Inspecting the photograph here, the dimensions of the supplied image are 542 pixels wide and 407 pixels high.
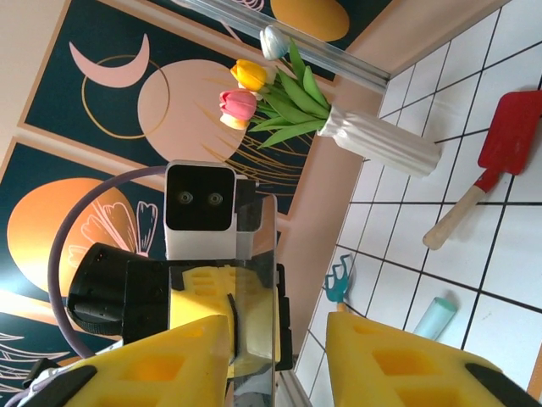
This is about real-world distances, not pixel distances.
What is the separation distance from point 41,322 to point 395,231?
0.752 meters

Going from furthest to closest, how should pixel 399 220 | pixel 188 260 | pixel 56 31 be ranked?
pixel 56 31
pixel 399 220
pixel 188 260

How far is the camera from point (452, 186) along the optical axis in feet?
1.483

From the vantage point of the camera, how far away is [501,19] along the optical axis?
1.531ft

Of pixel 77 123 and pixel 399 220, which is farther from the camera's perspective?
pixel 77 123

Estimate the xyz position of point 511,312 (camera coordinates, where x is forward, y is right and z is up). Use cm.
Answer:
(31.8, 23.1, -10.1)

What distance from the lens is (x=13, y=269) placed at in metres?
0.704

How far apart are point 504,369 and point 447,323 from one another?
0.080 metres

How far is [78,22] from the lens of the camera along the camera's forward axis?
0.713m

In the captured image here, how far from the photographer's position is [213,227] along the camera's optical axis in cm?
21.0

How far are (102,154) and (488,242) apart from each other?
0.727 metres

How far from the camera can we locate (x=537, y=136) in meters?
0.352

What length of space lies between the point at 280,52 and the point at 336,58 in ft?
1.314

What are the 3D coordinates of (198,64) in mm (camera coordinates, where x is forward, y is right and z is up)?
(768, -166, 329)

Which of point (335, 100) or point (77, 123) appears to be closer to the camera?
point (77, 123)

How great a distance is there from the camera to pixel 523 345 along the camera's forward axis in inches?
11.69

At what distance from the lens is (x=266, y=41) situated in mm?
446
